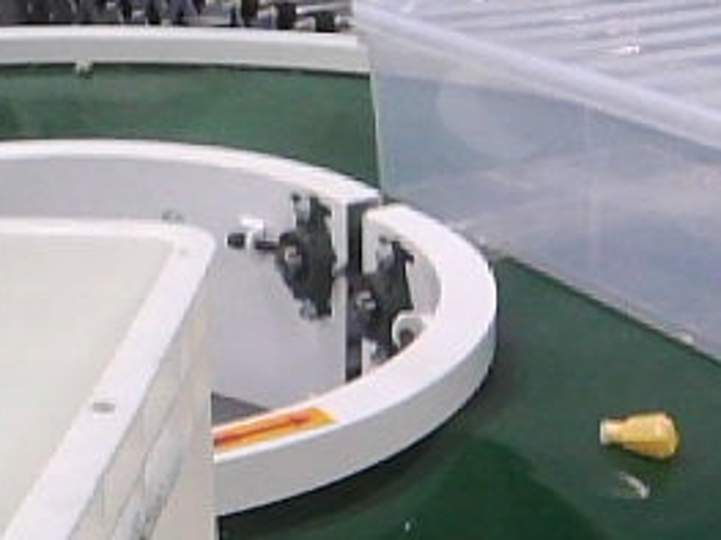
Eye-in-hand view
Tell me how far into the scene the box seen at (x=119, y=533) sits, measured from the camera. In mm, please. No need to be exact. Format: JSON -> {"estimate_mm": 350}
Please give distance of the box seen at (x=119, y=533) from point (x=121, y=390). In mm, please. No need to be exact. Format: JSON -> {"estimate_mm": 38}
Distance from camera: which is greater, point (x=308, y=393) or point (x=121, y=390)? Format: JSON -> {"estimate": "point (x=308, y=393)"}
Which is the more distant of point (x=357, y=242) and point (x=686, y=500)? Format: JSON -> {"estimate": "point (x=357, y=242)"}
Measure how far point (x=308, y=393) and point (x=357, y=242) are from each other. In mm, please. No need to be exact. Format: JSON -> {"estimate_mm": 143}
How far apart are point (x=653, y=141) and point (x=686, y=500) in real space, point to point? In mm, please. No need to be exact. Format: JSON -> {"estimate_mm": 282}
I'd like to know the distance between point (x=412, y=248) and point (x=604, y=239). In mm, please. No need to be exact. Format: JSON -> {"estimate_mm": 147}
